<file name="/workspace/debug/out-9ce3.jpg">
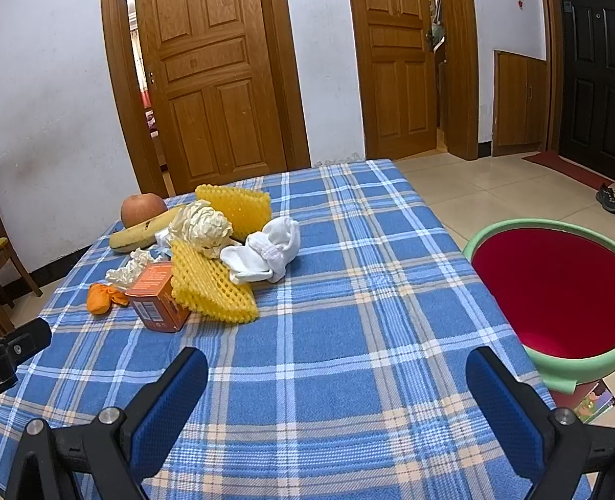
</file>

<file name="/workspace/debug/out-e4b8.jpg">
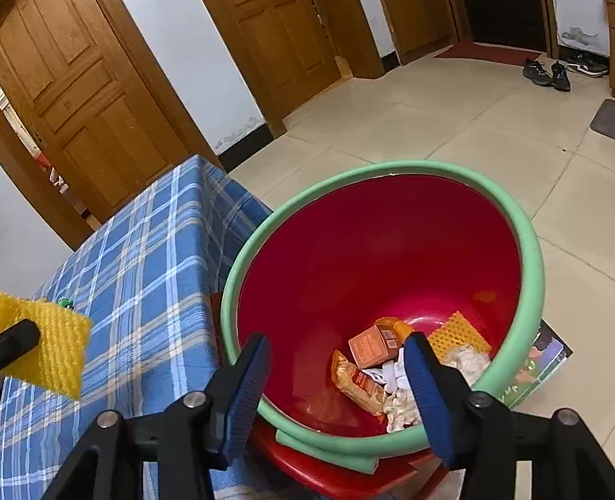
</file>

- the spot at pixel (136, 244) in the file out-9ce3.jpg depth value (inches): 15.8
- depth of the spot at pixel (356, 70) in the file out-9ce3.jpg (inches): 62.5
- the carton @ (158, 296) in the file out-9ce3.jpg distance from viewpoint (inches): 9.4
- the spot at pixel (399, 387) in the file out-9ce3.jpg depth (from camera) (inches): 7.3
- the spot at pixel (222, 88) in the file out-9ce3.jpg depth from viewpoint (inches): 66.3
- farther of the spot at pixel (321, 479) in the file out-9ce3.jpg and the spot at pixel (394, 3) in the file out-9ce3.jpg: spot at pixel (394, 3) in the file out-9ce3.jpg
